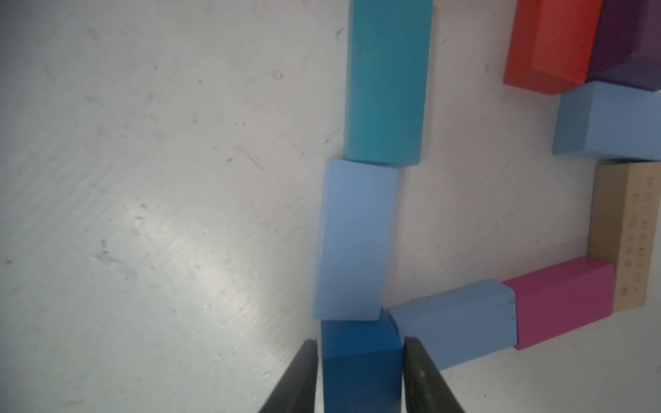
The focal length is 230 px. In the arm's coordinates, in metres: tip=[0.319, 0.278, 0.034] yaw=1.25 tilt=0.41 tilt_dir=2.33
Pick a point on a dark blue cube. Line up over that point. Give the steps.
Dark blue cube: at (358, 361)
Spot straight below the gripper: (346, 344)
Offset right in the picture ≈ 0.000 m
Offset up in the picture ≈ 0.005 m, after correcting for the viewing angle (in raw pixels, the point is below the landing spot)
Picture right, in the arm's axes = (cos(yaw), sin(yaw)) = (cos(1.25), sin(1.25)) = (0.315, 0.949)
Picture up, in the arm's axes = (-sin(yaw), cos(yaw)) = (-0.949, 0.315)
Move = offset right * picture right + offset up * picture up = 0.000 * (0.315, 0.949) + 0.005 * (-0.949, 0.315) = (-0.005, 0.002) m
Goal = tip + move = (0.319, 0.278) + (-0.005, 0.002) = (0.314, 0.280) m
Length of the move = sqrt((-0.005)^2 + 0.002^2) = 0.005 m
Lined up already (within 0.02 m)? 0.005 < 0.02, so yes
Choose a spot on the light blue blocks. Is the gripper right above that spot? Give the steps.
Light blue blocks: at (353, 240)
Spot straight below the gripper: (346, 344)
Offset right in the picture ≈ 0.002 m
Offset up in the picture ≈ 0.041 m
Picture right, in the arm's axes = (cos(yaw), sin(yaw)) = (cos(1.25), sin(1.25)) = (0.315, 0.949)
Picture up, in the arm's axes = (-sin(yaw), cos(yaw)) = (-0.949, 0.315)
Move = offset right * picture right + offset up * picture up = 0.002 * (0.315, 0.949) + 0.041 * (-0.949, 0.315) = (-0.038, 0.015) m
Goal = tip + move = (0.319, 0.278) + (-0.038, 0.015) = (0.281, 0.293) m
Length of the move = sqrt((-0.038)^2 + 0.015^2) = 0.041 m
Lined up (within 0.02 m)? 0.041 >= 0.02, so no
